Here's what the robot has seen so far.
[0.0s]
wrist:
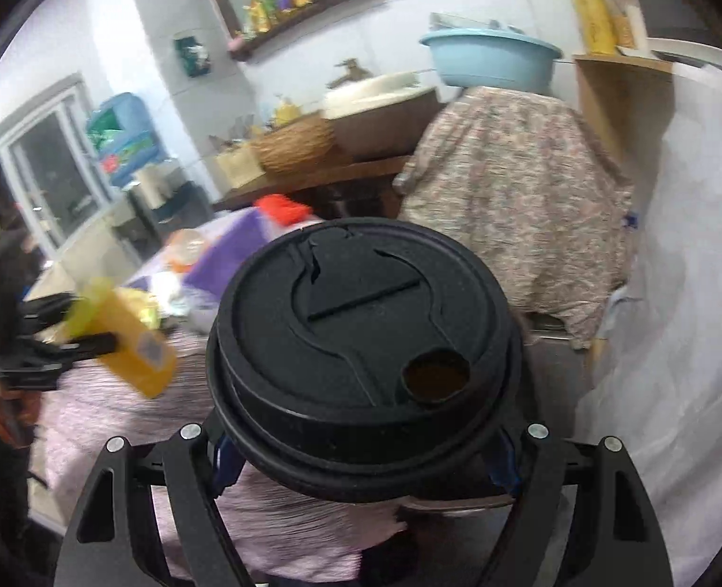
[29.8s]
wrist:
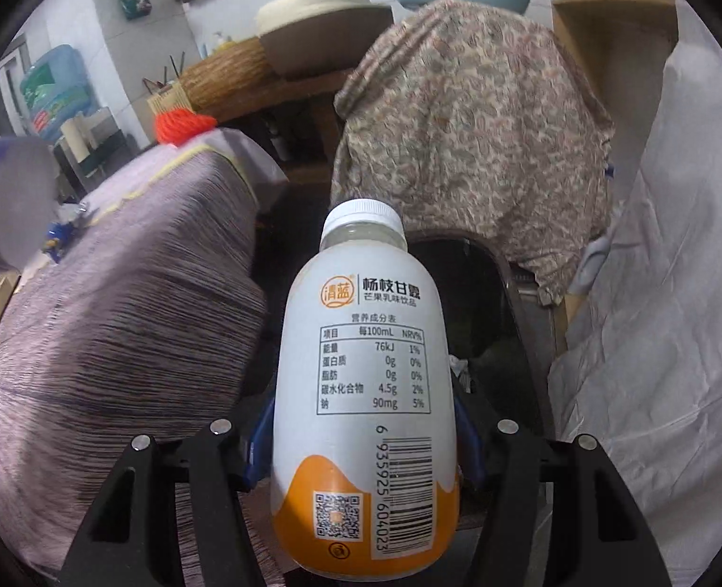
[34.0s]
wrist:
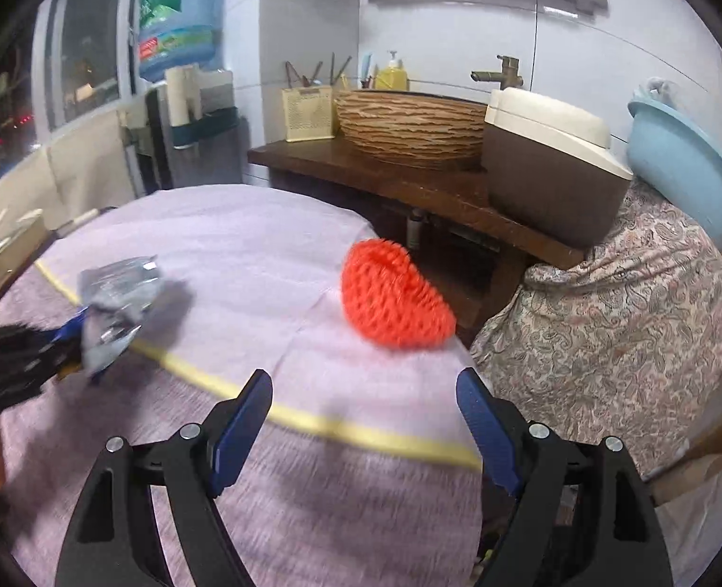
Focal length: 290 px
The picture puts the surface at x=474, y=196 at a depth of 0.42m.
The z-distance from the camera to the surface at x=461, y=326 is 0.58m.
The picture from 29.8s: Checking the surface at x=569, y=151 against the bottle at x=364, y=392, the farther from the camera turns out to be the surface at x=569, y=151.
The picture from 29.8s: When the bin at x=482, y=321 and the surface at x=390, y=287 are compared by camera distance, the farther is the bin at x=482, y=321.
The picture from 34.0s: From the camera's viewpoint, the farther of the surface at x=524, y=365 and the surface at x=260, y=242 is the surface at x=524, y=365.
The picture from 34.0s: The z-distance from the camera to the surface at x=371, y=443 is 0.15m.
